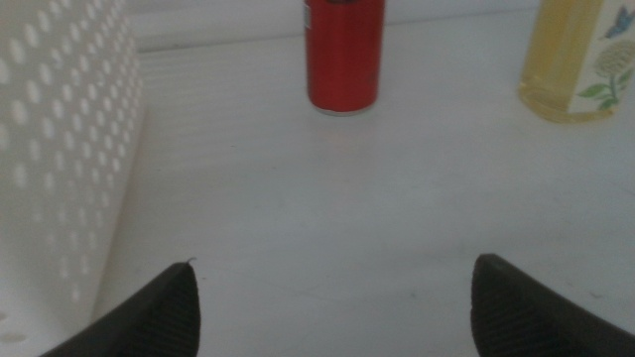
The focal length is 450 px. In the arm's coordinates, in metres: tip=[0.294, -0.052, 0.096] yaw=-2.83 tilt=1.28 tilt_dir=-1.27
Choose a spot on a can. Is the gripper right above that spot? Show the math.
Can: at (344, 55)
Where the gripper would land: below the picture
Gap right in the picture ≈ 0.017 m
Gap up in the picture ≈ 0.219 m
Picture right, in the arm's axes = (cos(yaw), sin(yaw)) = (cos(-2.83), sin(-2.83)) = (-0.952, -0.307)
Picture up, in the arm's axes = (-sin(yaw), cos(yaw)) = (0.307, -0.952)
Move = gap right * picture right + gap up * picture up = 0.017 * (-0.952, -0.307) + 0.219 * (0.307, -0.952) = (0.051, -0.214) m
New position = tip + move = (0.294, -0.052) + (0.051, -0.214) = (0.345, -0.266) m
Distance to move = sqrt(0.051^2 + (-0.214)^2) = 0.220 m
Lined up (within 0.02 m)? 0.220 >= 0.02, so no
